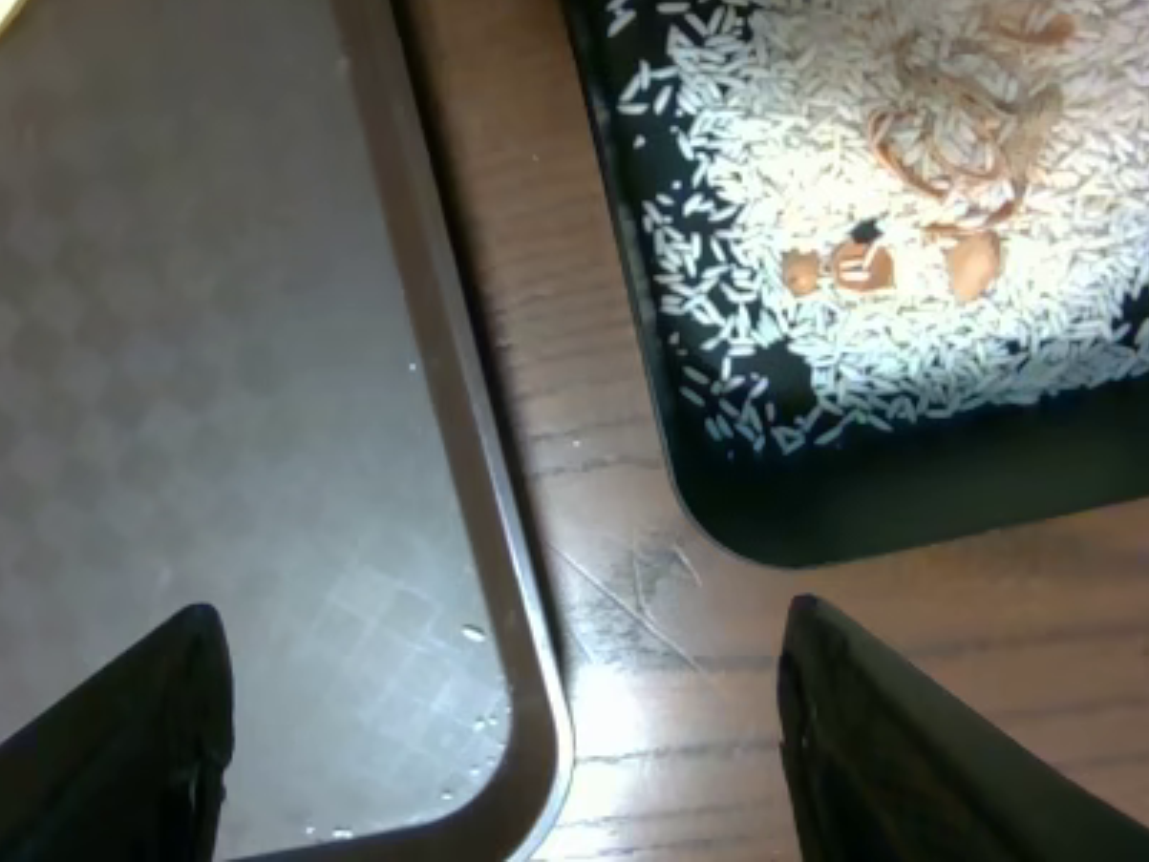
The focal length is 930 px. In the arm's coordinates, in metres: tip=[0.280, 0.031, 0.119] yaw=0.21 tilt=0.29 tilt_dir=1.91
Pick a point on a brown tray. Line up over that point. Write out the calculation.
Brown tray: at (153, 405)
Spot straight below the gripper: (511, 408)
Gap right in the picture ≈ -0.088 m
Gap up in the picture ≈ 0.000 m
Picture right, in the arm's axes = (cos(yaw), sin(yaw)) = (cos(0.21), sin(0.21)) = (0.978, 0.208)
Picture up, in the arm's axes = (-sin(yaw), cos(yaw)) = (-0.208, 0.978)
Move = gap right × picture right + gap up × picture up = -0.088 × (0.978, 0.208) + 0.000 × (-0.208, 0.978) = (-0.086, -0.018) m
Target = tip + move = (0.280, 0.031) + (-0.086, -0.018) = (0.194, 0.013) m
Length of the move = √((-0.086)² + (-0.018)²) = 0.088 m
Already lined up (within 0.02 m)? 0.088 ≥ 0.02, so no
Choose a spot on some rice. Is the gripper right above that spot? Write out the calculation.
Rice: at (955, 118)
Spot straight below the gripper: (511, 408)
Gap right in the picture ≈ 0.096 m
Gap up in the picture ≈ 0.067 m
Picture right, in the arm's axes = (cos(yaw), sin(yaw)) = (cos(0.21), sin(0.21)) = (0.978, 0.208)
Picture up, in the arm's axes = (-sin(yaw), cos(yaw)) = (-0.208, 0.978)
Move = gap right × picture right + gap up × picture up = 0.096 × (0.978, 0.208) + 0.067 × (-0.208, 0.978) = (0.080, 0.085) m
Target = tip + move = (0.280, 0.031) + (0.080, 0.085) = (0.360, 0.116) m
Length of the move = √(0.080² + 0.085²) = 0.117 m
Lined up (within 0.02 m)? 0.117 ≥ 0.02, so no
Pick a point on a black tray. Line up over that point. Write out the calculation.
Black tray: at (872, 505)
Spot straight below the gripper: (511, 408)
Gap right in the picture ≈ 0.079 m
Gap up in the picture ≈ -0.016 m
Picture right, in the arm's axes = (cos(yaw), sin(yaw)) = (cos(0.21), sin(0.21)) = (0.978, 0.208)
Picture up, in the arm's axes = (-sin(yaw), cos(yaw)) = (-0.208, 0.978)
Move = gap right × picture right + gap up × picture up = 0.079 × (0.978, 0.208) + (-0.016) × (-0.208, 0.978) = (0.081, 0.001) m
Target = tip + move = (0.280, 0.031) + (0.081, 0.001) = (0.361, 0.032) m
Length of the move = √(0.081² + 0.001²) = 0.081 m
Already lined up (within 0.02 m)? 0.081 ≥ 0.02, so no
